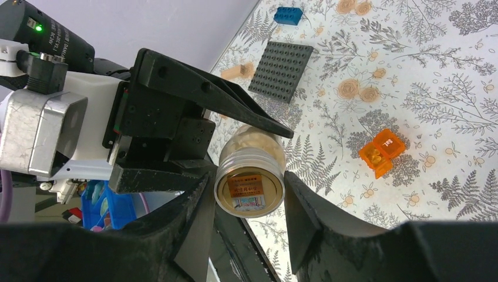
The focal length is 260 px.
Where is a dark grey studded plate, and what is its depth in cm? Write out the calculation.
Position in the image: (286, 57)
Edge pixels: (268, 96), (291, 44)
Apparent size = √((291 - 268)² + (96 - 44)²) = 57 px
Physical size ≈ 12.4 cm
Depth = focal length × physical size / apparent size = 260 × 12.4 / 57 = 56.6 cm
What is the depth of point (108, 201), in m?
0.808
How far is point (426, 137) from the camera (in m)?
0.369
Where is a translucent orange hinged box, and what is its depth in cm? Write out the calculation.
Position in the image: (386, 147)
Edge pixels: (368, 166), (398, 138)
Apparent size = √((398 - 368)² + (166 - 138)²) = 41 px
Physical size ≈ 5.8 cm
Depth = focal length × physical size / apparent size = 260 × 5.8 / 41 = 36.8 cm
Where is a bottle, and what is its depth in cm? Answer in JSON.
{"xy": [249, 189], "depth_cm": 13.9}
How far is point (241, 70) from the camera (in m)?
0.658
